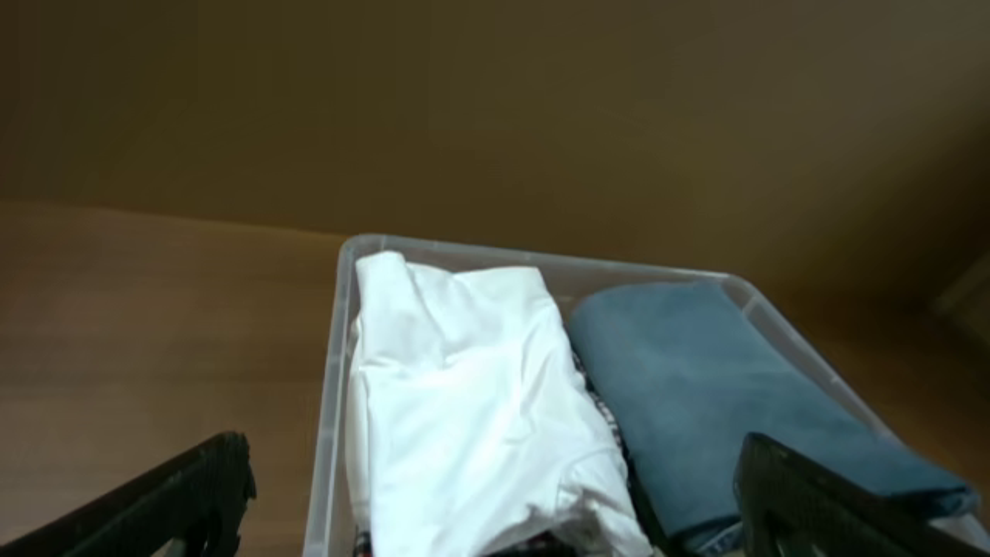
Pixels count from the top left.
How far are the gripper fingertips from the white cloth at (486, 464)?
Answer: 7.0 in
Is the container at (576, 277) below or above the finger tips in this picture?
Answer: above
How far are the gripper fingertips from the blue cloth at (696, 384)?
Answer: 12.1 in
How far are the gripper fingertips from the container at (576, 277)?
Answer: 14.1 in
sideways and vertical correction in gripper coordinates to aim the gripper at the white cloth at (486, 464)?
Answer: left 0.2 in, down 5.1 in
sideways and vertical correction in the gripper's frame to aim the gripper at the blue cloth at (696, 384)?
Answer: right 5.7 in, down 6.1 in
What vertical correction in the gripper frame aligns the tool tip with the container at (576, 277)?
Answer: down 4.8 in
